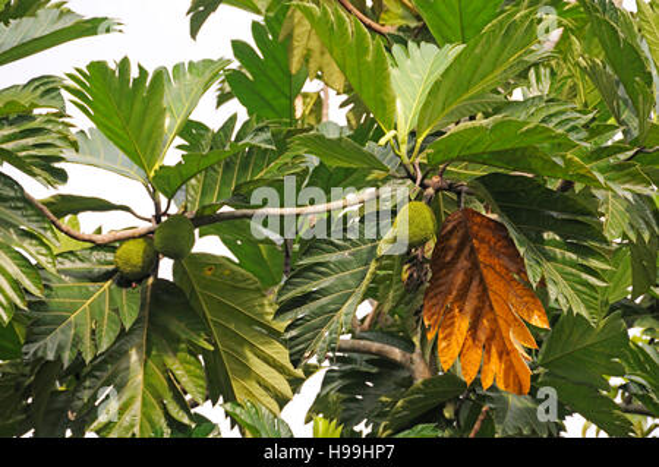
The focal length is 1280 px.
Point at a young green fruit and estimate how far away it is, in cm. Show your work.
Location: (410, 227)
Edge pixels: (380, 252), (431, 210)
Size in pixels = sqrt((431 - 380)**2 + (252 - 210)**2) = 66 px
Physical size ~ 12.8 cm
Depth = focal length * physical size / size in pixels = 1280 * 12.8 / 66 = 248.2 cm
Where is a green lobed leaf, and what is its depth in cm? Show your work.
Location: (237, 331)
Edge pixels: (201, 253), (274, 412)
Size in pixels = sqrt((274 - 201)**2 + (412 - 253)**2) = 175 px
Physical size ~ 38.4 cm
Depth = focal length * physical size / size in pixels = 1280 * 38.4 / 175 = 280.9 cm
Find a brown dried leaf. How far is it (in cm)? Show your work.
Location: (482, 302)
Edge pixels: (462, 210), (503, 390)
Size in pixels = sqrt((503 - 462)**2 + (390 - 210)**2) = 185 px
Physical size ~ 36.0 cm
Depth = focal length * physical size / size in pixels = 1280 * 36.0 / 185 = 249.1 cm
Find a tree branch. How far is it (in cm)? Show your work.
Location: (201, 218)
Edge pixels: (57, 227), (380, 192)
Size in pixels = sqrt((380 - 57)**2 + (227 - 192)**2) = 325 px
Physical size ~ 67.2 cm
Depth = focal length * physical size / size in pixels = 1280 * 67.2 / 325 = 264.7 cm
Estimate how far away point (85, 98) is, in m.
2.61
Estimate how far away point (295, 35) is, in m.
3.02
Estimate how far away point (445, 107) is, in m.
2.48
